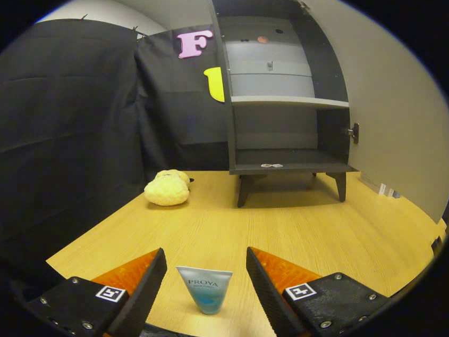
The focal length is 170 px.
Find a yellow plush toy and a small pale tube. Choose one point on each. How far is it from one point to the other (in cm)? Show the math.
Yellow plush toy: at (167, 191), depth ≈ 47.6 cm
Small pale tube: at (205, 281), depth ≈ 12.9 cm
Offset in the image plane ≈ 12.7 cm
Depth offset = 47.6 − 12.9 = 34.7 cm
Total distance = √(offset in the image plane² + depth offset²) = √(12.7² + 34.7²) = 37.0 cm
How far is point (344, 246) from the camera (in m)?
0.245
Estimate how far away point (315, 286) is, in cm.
6.2
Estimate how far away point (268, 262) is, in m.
0.112
